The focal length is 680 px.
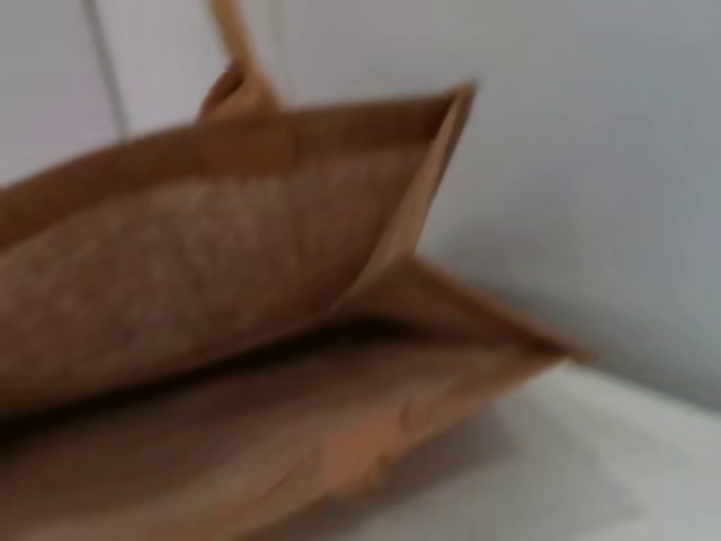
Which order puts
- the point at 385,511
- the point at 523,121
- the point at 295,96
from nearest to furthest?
1. the point at 385,511
2. the point at 523,121
3. the point at 295,96

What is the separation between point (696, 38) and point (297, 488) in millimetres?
295

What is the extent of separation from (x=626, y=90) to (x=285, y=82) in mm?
324

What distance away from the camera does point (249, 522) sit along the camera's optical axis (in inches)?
11.97

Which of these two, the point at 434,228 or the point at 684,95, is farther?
the point at 434,228

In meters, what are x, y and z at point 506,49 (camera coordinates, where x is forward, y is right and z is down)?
(0.430, 0.087, -0.140)

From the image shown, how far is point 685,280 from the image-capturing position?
1.331 feet

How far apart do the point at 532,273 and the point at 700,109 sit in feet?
0.53

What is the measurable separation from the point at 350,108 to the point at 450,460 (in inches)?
7.06

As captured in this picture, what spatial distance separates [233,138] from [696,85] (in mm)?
242

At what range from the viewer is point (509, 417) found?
375 millimetres

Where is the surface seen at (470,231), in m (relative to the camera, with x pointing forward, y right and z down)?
(0.515, 0.077, -0.031)

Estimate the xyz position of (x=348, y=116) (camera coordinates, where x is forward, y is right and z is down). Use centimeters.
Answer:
(30.2, -0.9, -6.9)

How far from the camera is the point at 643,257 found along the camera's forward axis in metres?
0.42

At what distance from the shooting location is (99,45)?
32.42 inches

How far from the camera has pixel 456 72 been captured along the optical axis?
18.39 inches

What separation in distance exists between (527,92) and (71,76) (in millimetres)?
614

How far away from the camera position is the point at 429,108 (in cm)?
31.9

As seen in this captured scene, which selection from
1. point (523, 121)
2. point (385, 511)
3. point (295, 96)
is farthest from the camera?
point (295, 96)

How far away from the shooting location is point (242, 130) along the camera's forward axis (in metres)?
0.28

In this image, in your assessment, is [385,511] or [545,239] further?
[545,239]

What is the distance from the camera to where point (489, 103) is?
459 mm

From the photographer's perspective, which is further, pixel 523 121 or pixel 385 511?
pixel 523 121
